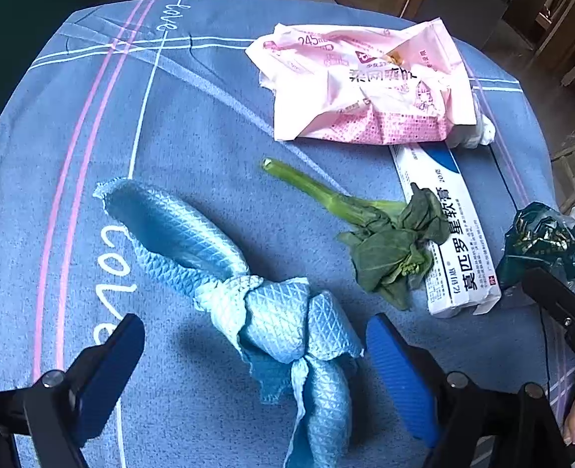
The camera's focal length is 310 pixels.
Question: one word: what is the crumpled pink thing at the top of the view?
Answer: wrapper

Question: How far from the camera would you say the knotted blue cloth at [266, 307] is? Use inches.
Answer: 4.3in

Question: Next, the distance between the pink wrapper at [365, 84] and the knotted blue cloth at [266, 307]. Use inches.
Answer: 5.0in

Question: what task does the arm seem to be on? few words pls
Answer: picking up the knotted item

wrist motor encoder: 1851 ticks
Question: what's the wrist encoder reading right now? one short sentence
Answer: The wrist motor encoder reads 1851 ticks.

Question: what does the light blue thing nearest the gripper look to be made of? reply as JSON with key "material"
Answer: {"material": "fabric"}

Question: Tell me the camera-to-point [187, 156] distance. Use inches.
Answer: 6.4in

